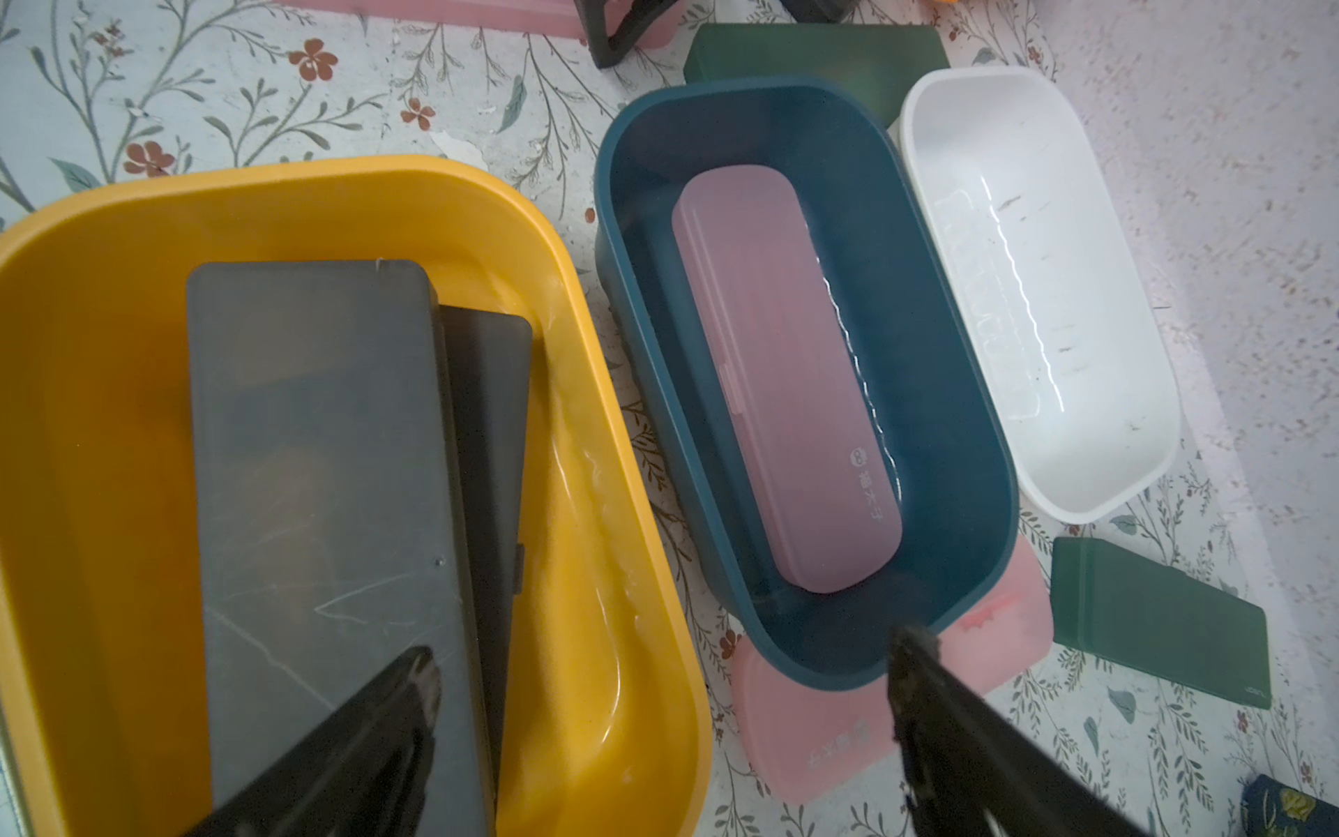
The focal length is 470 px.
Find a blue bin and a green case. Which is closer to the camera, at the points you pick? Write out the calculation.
Blue bin: pixel (792, 126), depth ~ 25.0 cm
Green case: pixel (1132, 612), depth ~ 31.5 cm
Compare the depths: 25.0 < 31.5
Answer: blue bin
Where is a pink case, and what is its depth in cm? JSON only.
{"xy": [741, 231], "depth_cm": 25.4}
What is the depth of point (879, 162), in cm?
24.3
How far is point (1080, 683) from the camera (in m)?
0.320
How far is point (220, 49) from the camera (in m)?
0.204
